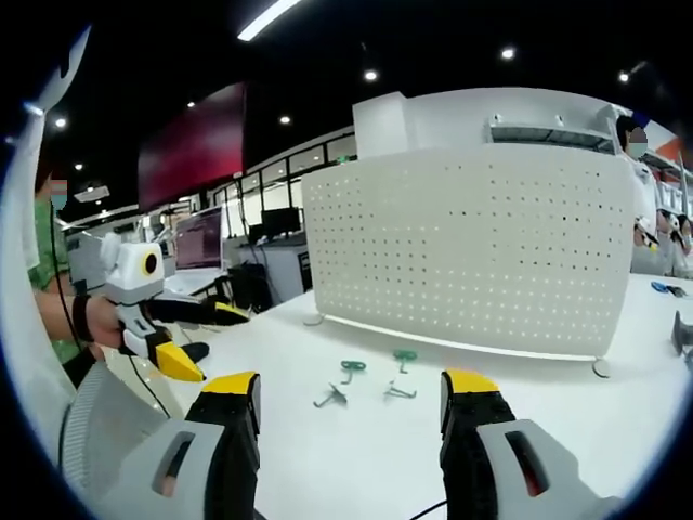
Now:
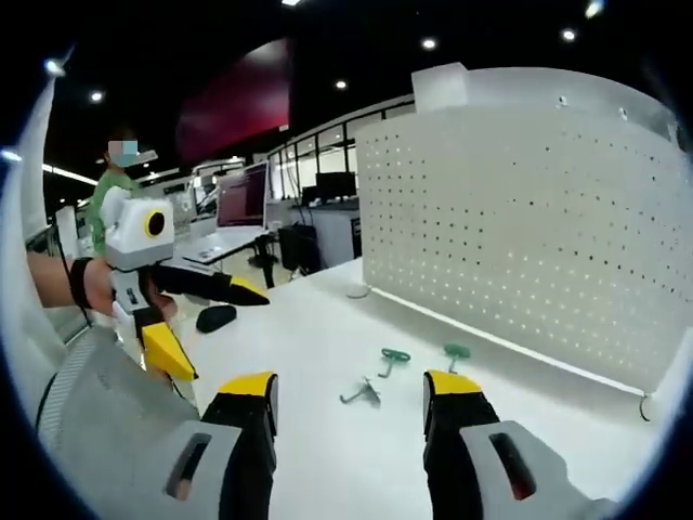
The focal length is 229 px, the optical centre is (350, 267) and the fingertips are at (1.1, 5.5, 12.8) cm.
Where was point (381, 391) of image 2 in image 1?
[347, 393]
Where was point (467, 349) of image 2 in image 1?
[414, 352]
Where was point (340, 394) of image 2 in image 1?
[313, 400]
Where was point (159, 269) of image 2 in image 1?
[154, 302]
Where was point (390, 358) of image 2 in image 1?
[349, 368]
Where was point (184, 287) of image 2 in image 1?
[176, 316]
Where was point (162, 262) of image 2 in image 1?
[156, 296]
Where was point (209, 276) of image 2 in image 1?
[198, 304]
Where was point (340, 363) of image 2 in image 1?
[307, 378]
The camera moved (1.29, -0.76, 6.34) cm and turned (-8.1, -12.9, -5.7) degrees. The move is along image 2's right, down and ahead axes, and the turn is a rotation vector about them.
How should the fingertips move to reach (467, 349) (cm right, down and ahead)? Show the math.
In image 1: (414, 352)
Lens distortion: too large to triangulate
Depth by eye ≈ 29.7 cm
Right of the camera ≈ 17.6 cm
Down from the camera ≈ 12.3 cm
From the fingertips = (right, down, depth) − fingertips = (17.6, 12.3, 29.7) − (1.1, 5.5, 12.8) = (16.5, 6.8, 16.9) cm
Is that point where the fingertips would close? no
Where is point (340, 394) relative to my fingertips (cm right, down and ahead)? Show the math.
In image 1: (313, 400)
Lens distortion: too large to triangulate
Depth by eye ≈ 26.3 cm
Right of the camera ≈ -1.3 cm
Down from the camera ≈ 16.4 cm
From the fingertips = (right, down, depth) − fingertips = (-1.3, 16.4, 26.3) − (1.1, 5.5, 12.8) = (-2.4, 10.9, 13.5) cm
Is that point where the fingertips would close? no
